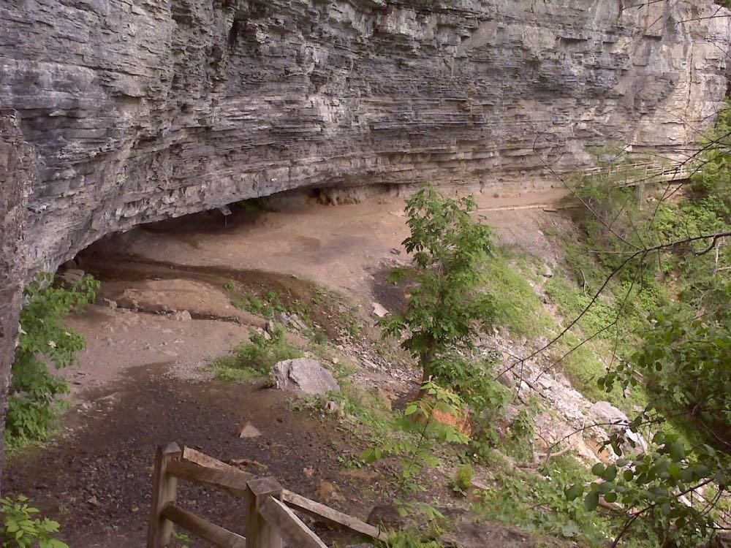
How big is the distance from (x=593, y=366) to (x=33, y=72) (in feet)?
43.9

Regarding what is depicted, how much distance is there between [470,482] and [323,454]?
175cm

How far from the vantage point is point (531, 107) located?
21250 mm

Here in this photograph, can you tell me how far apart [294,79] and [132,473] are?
9569 millimetres

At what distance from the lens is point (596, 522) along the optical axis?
6.93 metres

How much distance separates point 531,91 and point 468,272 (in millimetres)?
14885

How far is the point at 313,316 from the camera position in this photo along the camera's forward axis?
43.7 feet

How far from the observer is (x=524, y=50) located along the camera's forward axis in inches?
758

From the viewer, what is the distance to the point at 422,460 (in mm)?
7566

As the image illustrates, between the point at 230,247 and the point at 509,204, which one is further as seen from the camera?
the point at 509,204

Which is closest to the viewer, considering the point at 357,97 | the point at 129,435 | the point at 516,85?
the point at 129,435

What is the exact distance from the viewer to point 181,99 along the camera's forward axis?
10531mm

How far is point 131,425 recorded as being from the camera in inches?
308

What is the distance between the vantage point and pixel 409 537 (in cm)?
448

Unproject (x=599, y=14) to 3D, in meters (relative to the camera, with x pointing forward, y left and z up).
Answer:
(20.36, -7.61, 8.44)

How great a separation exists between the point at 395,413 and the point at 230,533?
617 centimetres

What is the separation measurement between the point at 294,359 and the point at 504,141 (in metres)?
14.4

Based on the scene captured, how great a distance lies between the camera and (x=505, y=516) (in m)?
5.74

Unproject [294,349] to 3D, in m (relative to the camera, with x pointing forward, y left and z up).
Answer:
(10.64, 1.20, -1.28)

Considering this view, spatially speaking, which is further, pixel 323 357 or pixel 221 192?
pixel 221 192

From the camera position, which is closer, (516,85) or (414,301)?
(414,301)

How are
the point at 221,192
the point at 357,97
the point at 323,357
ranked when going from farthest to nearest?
the point at 357,97 → the point at 221,192 → the point at 323,357

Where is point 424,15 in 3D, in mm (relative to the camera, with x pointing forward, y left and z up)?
(16359, -1536, 6746)
